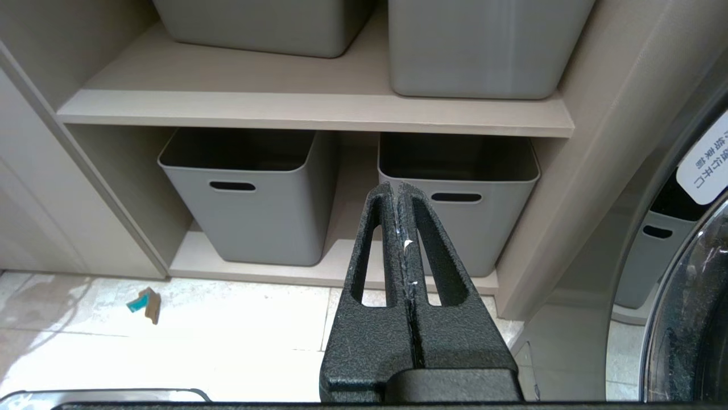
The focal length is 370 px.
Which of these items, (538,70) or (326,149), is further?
(326,149)

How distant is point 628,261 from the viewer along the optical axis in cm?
36.0

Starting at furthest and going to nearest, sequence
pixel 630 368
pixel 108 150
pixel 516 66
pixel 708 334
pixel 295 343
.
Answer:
pixel 295 343 > pixel 108 150 > pixel 516 66 > pixel 630 368 > pixel 708 334

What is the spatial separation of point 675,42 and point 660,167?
0.122 meters

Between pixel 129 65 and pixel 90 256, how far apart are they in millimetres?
422

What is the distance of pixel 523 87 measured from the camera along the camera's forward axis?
501mm

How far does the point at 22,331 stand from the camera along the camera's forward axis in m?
0.767

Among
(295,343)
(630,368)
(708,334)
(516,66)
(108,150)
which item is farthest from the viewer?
(295,343)

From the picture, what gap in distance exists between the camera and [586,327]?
42.9 cm

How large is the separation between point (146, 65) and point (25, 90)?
0.174 metres

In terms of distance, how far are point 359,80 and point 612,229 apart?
393 millimetres

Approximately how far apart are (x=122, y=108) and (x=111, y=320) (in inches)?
19.47

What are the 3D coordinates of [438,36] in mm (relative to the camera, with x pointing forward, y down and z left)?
(455, -204, -90)

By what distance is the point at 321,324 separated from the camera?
77.0 centimetres

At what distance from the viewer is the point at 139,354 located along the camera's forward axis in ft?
2.396

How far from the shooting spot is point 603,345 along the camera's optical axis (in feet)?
1.277

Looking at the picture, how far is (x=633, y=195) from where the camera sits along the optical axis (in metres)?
0.376

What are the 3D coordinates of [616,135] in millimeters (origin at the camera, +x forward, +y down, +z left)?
(428, -79, -293)

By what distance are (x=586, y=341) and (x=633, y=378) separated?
88 mm

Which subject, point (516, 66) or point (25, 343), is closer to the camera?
point (516, 66)

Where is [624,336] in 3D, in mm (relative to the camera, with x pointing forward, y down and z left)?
(356, 131, -252)

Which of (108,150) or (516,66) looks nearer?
(516,66)

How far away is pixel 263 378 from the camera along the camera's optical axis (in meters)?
0.697
